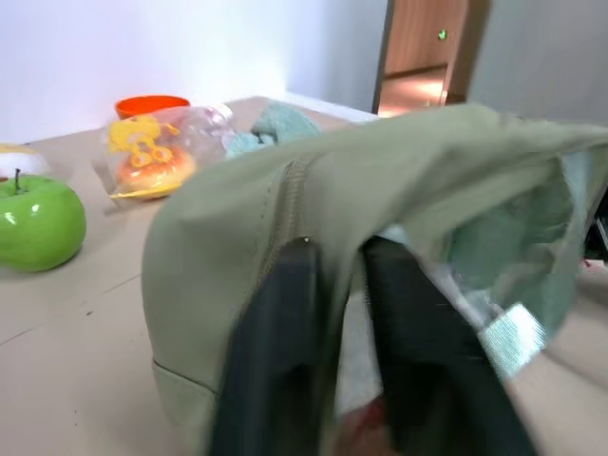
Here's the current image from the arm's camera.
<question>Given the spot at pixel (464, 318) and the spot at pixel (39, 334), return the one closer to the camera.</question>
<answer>the spot at pixel (464, 318)</answer>
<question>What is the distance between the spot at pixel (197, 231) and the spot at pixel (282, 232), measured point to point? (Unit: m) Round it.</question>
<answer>0.03m</answer>
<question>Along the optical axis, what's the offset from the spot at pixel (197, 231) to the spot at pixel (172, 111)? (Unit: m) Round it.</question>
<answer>0.33m</answer>
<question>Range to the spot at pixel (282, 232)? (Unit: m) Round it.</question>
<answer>0.11m</answer>
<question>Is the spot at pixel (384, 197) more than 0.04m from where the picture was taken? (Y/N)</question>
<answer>Y</answer>
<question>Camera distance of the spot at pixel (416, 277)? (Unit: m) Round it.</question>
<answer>0.07m</answer>
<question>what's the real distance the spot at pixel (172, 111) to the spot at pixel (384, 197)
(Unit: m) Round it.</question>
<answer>0.42m</answer>
